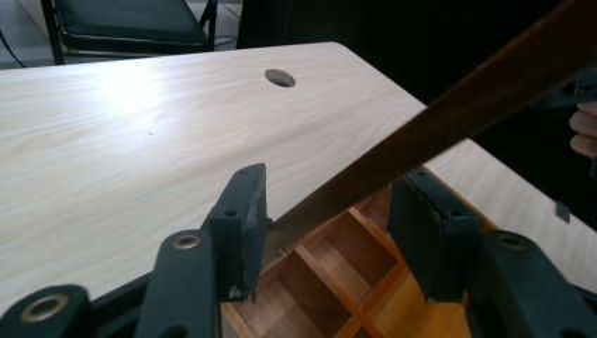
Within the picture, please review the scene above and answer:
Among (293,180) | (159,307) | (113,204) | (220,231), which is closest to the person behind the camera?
(159,307)

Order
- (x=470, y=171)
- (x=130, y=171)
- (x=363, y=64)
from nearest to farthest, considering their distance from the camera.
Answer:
(x=130, y=171)
(x=470, y=171)
(x=363, y=64)

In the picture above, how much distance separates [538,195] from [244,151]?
1.576 feet

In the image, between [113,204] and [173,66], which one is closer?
[113,204]

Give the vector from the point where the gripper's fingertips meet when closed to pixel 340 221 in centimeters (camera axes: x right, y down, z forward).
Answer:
(2.6, 3.8, 15.3)

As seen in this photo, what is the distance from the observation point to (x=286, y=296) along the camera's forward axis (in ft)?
0.764

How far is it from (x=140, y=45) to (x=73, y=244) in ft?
2.735

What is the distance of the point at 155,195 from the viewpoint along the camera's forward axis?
262 mm

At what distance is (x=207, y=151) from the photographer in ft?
1.038

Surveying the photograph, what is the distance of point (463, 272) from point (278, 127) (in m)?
0.328

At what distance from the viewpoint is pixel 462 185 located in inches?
17.20

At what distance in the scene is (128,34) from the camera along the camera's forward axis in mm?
853

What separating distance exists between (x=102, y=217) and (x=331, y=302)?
0.183 metres

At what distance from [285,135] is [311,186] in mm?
82

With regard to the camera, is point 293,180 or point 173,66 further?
point 173,66

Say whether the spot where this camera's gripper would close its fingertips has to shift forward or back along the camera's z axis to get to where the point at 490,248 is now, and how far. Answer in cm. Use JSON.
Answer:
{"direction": "back", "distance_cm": 5.0}

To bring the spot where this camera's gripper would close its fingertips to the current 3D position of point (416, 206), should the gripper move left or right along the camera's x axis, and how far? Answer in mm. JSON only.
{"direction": "right", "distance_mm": 21}

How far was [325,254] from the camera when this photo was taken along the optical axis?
277 mm

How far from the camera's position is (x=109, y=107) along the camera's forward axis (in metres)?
0.312

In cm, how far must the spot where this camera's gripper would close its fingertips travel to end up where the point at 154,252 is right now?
17.4

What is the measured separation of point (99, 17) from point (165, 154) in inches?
31.72

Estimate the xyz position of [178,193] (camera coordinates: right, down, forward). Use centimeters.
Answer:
(-10.7, 2.2, 27.1)

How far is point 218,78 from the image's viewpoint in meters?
0.416

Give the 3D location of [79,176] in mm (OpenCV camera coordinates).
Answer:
(-181, 6, 251)

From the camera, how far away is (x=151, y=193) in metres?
0.262

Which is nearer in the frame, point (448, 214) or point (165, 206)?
point (448, 214)

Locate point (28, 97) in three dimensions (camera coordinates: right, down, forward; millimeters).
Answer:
(-256, -68, 288)
